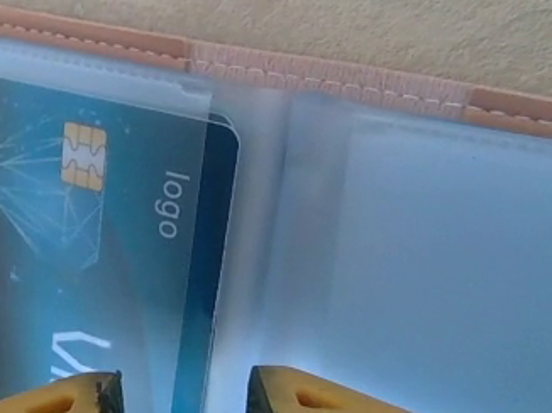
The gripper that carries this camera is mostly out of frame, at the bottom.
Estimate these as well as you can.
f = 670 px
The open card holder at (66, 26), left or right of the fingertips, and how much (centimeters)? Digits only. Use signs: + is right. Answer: -2.2
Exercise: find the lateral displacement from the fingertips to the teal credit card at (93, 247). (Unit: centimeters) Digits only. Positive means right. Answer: -1.7
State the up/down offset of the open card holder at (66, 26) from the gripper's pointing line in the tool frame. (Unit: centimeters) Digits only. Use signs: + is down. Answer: -3.9
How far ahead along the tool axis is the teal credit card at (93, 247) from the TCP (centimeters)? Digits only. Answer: 3.0
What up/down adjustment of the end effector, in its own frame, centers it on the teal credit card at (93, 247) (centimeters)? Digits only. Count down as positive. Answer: -0.5
